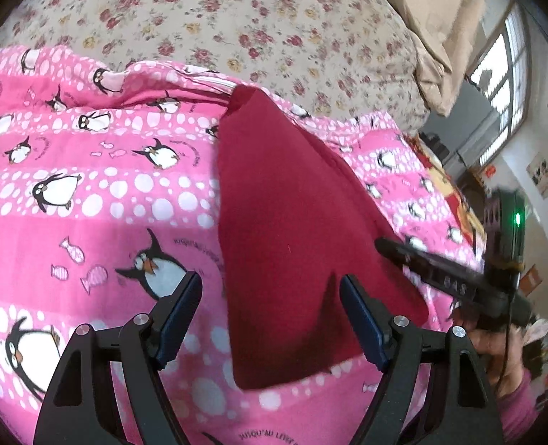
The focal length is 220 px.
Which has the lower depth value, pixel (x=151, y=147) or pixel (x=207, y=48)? pixel (x=151, y=147)
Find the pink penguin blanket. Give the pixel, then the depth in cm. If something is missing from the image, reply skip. (x=93, y=202), 13.1 centimetres
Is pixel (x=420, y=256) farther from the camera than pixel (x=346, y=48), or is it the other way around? pixel (x=346, y=48)
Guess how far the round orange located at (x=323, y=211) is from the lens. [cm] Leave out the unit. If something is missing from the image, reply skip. skip
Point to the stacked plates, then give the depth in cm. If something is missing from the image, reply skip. skip
